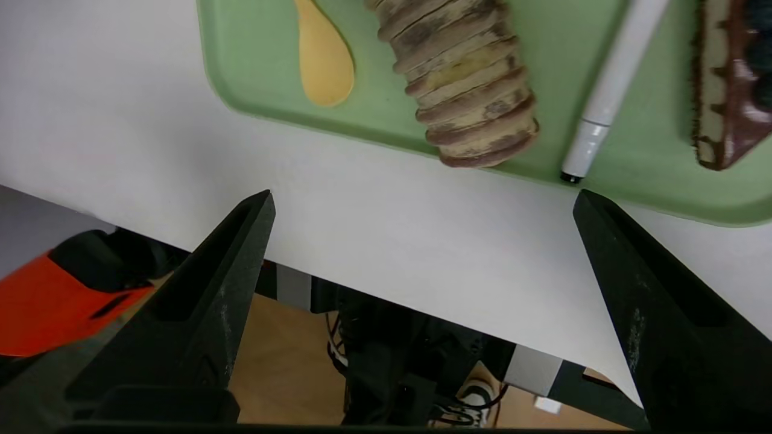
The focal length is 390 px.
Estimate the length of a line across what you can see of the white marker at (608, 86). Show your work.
Real size ≈ 1.5 cm
Opposite edges: (597, 81), (625, 94)
Size in the image = √((625 − 597)² + (94 − 81)²) = 31 px
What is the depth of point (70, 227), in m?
0.476
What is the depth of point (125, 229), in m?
0.409
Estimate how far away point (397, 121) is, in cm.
26.4
